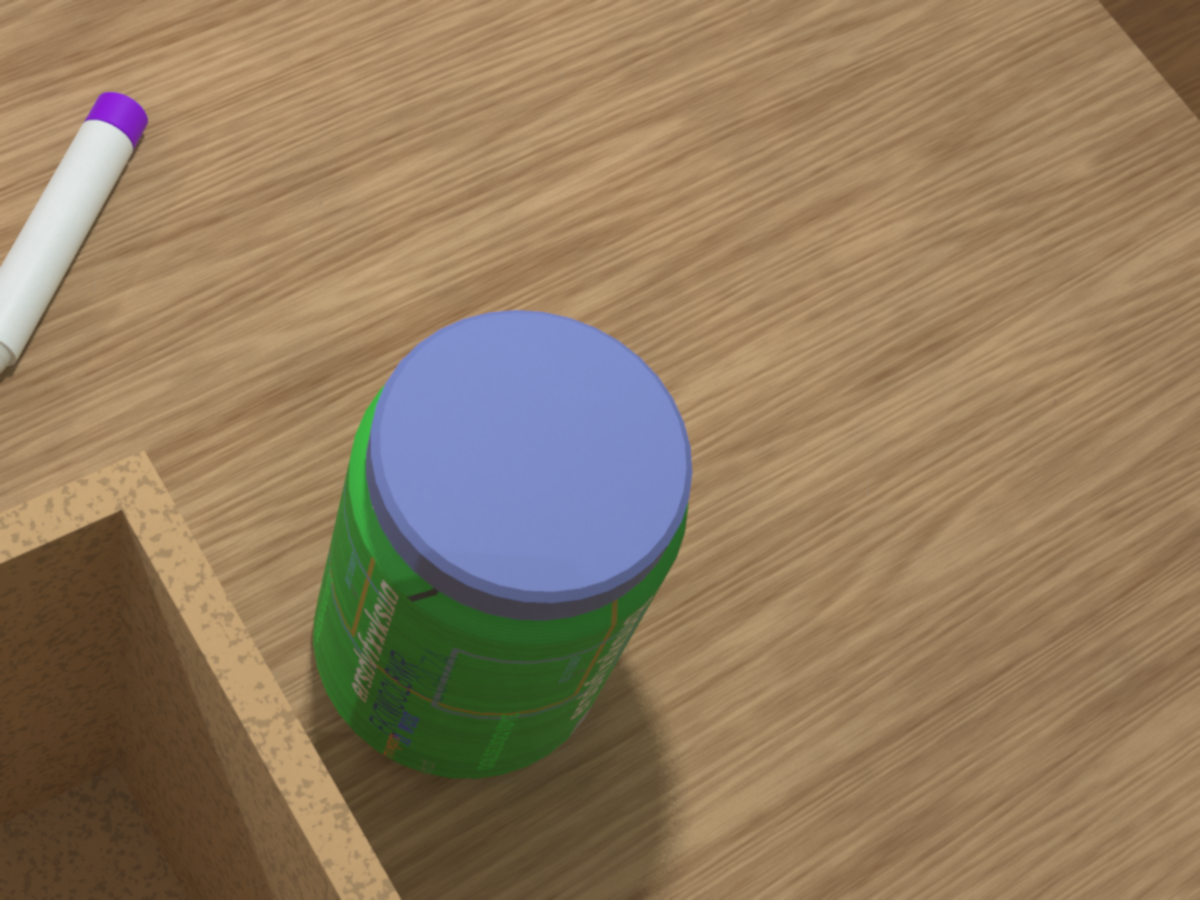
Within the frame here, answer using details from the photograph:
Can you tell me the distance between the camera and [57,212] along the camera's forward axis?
2.146 feet

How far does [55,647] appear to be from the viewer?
0.497 m

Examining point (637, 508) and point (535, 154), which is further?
point (535, 154)

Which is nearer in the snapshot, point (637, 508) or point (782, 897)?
point (637, 508)

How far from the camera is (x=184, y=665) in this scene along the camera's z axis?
0.462 meters

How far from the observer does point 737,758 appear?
0.638 meters

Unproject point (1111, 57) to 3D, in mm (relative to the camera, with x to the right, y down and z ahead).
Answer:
(185, -142, 789)

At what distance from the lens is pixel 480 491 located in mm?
516

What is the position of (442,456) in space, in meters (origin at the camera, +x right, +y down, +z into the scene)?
(-0.037, 0.002, 0.518)

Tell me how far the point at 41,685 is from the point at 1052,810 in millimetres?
304

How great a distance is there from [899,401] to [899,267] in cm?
5.1

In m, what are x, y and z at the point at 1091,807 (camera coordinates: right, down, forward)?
(0.147, 0.107, 0.654)

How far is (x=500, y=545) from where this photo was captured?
51.1cm

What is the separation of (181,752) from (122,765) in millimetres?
89

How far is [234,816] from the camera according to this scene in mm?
482

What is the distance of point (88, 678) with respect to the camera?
1.725ft

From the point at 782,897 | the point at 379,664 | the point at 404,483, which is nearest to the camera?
the point at 404,483

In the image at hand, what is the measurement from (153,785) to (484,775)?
0.098 m

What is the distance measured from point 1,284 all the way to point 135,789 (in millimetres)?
159

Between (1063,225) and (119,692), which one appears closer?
(119,692)

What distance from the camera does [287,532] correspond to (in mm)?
641

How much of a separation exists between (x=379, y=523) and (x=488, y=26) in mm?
271

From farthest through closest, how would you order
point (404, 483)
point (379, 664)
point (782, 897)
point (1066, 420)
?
point (1066, 420) → point (782, 897) → point (379, 664) → point (404, 483)
